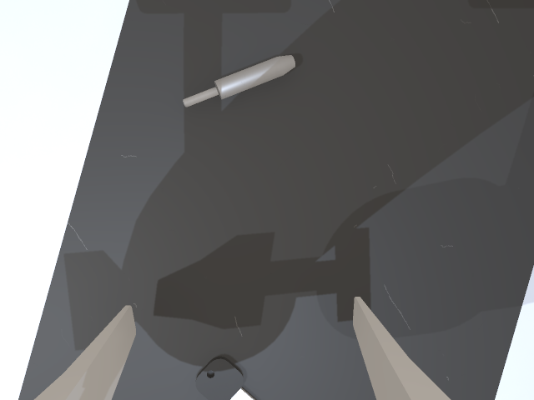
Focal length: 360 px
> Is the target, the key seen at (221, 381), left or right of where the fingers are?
left
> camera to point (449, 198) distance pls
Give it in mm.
roughly 199 millimetres
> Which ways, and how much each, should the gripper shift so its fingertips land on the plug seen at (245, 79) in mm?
right: 2 millimetres / up: 104 millimetres / forward: 43 millimetres
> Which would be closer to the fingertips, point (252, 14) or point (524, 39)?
point (252, 14)
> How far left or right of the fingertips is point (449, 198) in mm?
right: 112 millimetres
